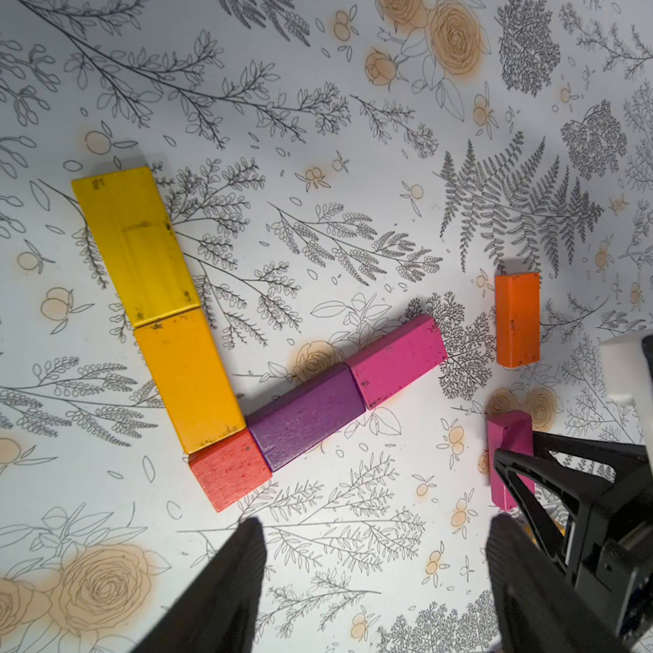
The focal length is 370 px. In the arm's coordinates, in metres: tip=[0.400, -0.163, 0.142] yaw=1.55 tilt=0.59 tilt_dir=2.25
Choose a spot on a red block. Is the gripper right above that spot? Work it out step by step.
Red block: pixel (229, 468)
Spot straight below the gripper: (277, 410)
Offset right in the image ≈ -0.024 m
Offset up in the image ≈ -0.025 m
Image right, in the arm's axes = (cos(yaw), sin(yaw)) = (cos(1.55), sin(1.55)) = (0.021, 1.000)
Image up, in the arm's axes = (-sin(yaw), cos(yaw)) = (-1.000, 0.021)
Move = offset right × image right + offset up × image up = -0.024 × (0.021, 1.000) + (-0.025) × (-1.000, 0.021) = (0.024, -0.025) m
Goal = tip + move = (0.400, -0.163) + (0.024, -0.025) = (0.424, -0.188) m
Distance to move = √(0.024² + (-0.025)²) = 0.035 m
Lined up (within 0.02 m)? 0.035 ≥ 0.02, so no
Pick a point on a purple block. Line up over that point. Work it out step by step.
Purple block: pixel (304, 416)
Spot straight below the gripper: (277, 410)
Offset right in the image ≈ 0.014 m
Offset up in the image ≈ -0.005 m
Image right, in the arm's axes = (cos(yaw), sin(yaw)) = (cos(1.55), sin(1.55)) = (0.021, 1.000)
Image up, in the arm's axes = (-sin(yaw), cos(yaw)) = (-1.000, 0.021)
Move = offset right × image right + offset up × image up = 0.014 × (0.021, 1.000) + (-0.005) × (-1.000, 0.021) = (0.005, 0.014) m
Goal = tip + move = (0.400, -0.163) + (0.005, 0.014) = (0.405, -0.149) m
Distance to move = √(0.005² + 0.014²) = 0.015 m
Lined up before the move (within 0.02 m)? 0.015 < 0.02, so yes
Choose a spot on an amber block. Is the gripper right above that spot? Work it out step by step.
Amber block: pixel (188, 380)
Spot straight below the gripper: (277, 410)
Offset right in the image ≈ -0.040 m
Offset up in the image ≈ 0.019 m
Image right, in the arm's axes = (cos(yaw), sin(yaw)) = (cos(1.55), sin(1.55)) = (0.021, 1.000)
Image up, in the arm's axes = (-sin(yaw), cos(yaw)) = (-1.000, 0.021)
Move = offset right × image right + offset up × image up = -0.040 × (0.021, 1.000) + 0.019 × (-1.000, 0.021) = (-0.020, -0.040) m
Goal = tip + move = (0.400, -0.163) + (-0.020, -0.040) = (0.380, -0.203) m
Distance to move = √((-0.020)² + (-0.040)²) = 0.045 m
Lined up (within 0.02 m)? 0.045 ≥ 0.02, so no
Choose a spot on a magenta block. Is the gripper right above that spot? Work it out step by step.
Magenta block: pixel (395, 361)
Spot straight below the gripper: (277, 410)
Offset right in the image ≈ 0.069 m
Offset up in the image ≈ 0.018 m
Image right, in the arm's axes = (cos(yaw), sin(yaw)) = (cos(1.55), sin(1.55)) = (0.021, 1.000)
Image up, in the arm's axes = (-sin(yaw), cos(yaw)) = (-1.000, 0.021)
Move = offset right × image right + offset up × image up = 0.069 × (0.021, 1.000) + 0.018 × (-1.000, 0.021) = (-0.017, 0.069) m
Goal = tip + move = (0.400, -0.163) + (-0.017, 0.069) = (0.383, -0.094) m
Distance to move = √((-0.017)² + 0.069²) = 0.071 m
Lined up (within 0.02 m)? 0.071 ≥ 0.02, so no
